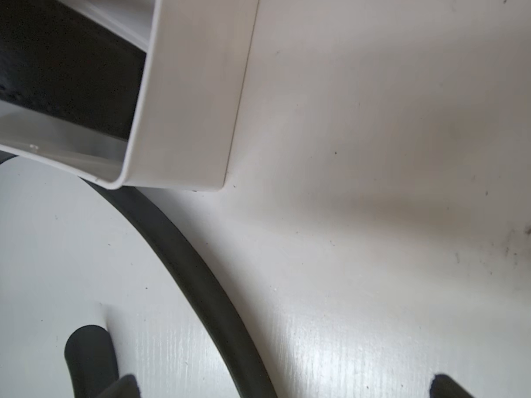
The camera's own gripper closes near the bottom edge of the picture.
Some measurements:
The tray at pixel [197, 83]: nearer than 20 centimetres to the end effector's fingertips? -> yes
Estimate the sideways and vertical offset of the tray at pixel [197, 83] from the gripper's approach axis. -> left 4.2 centimetres, up 8.3 centimetres
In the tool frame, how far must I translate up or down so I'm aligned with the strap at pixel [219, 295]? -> down 3.6 centimetres
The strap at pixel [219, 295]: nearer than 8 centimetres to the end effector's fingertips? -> no
